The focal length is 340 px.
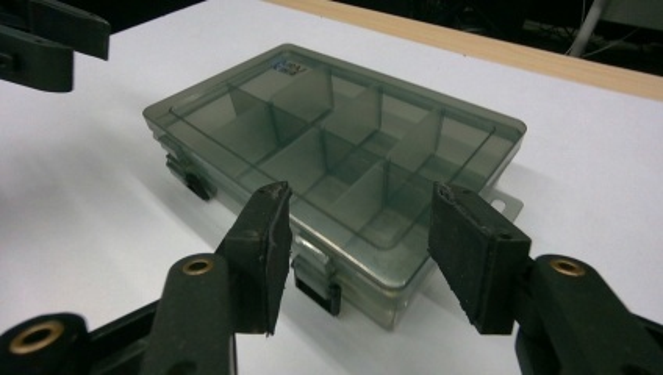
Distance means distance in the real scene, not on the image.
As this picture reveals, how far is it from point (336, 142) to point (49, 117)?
0.293 m

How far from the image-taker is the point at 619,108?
262 millimetres

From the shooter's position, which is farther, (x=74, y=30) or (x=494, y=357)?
(x=74, y=30)

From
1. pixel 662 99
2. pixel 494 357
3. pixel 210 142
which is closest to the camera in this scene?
pixel 494 357

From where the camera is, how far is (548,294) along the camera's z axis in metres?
0.060

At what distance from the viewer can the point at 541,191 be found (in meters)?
0.213

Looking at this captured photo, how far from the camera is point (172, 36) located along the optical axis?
1.409ft

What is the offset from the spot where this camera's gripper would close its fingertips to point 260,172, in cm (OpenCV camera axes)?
(-4.5, -1.4, 6.2)

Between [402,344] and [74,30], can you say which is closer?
[402,344]

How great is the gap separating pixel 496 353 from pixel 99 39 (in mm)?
273

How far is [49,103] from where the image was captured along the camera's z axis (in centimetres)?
33.4

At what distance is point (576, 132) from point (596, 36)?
1754 millimetres

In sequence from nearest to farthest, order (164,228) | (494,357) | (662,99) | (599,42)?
(494,357)
(164,228)
(662,99)
(599,42)

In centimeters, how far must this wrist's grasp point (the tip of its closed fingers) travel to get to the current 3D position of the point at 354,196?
6.2

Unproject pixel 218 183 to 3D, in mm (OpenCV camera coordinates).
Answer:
(-63, -2, 190)

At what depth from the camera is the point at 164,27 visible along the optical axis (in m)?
0.453

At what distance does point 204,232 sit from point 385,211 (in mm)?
113

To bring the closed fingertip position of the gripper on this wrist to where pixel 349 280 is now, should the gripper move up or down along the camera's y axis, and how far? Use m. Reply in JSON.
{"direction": "down", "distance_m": 0.033}

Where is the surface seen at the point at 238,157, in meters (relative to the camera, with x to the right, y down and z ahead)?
(-0.050, -0.016, 0.184)

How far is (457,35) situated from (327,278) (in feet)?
1.296

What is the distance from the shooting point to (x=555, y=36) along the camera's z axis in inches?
65.32

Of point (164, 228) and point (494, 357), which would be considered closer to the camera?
point (494, 357)

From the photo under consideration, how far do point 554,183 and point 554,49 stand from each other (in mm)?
1751

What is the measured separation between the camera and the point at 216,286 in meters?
0.062

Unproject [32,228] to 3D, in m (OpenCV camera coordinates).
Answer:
(-0.198, 0.028, 0.223)

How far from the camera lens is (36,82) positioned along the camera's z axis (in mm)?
159

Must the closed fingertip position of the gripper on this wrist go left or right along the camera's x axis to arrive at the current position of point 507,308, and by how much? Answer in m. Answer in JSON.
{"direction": "right", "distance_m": 0.029}
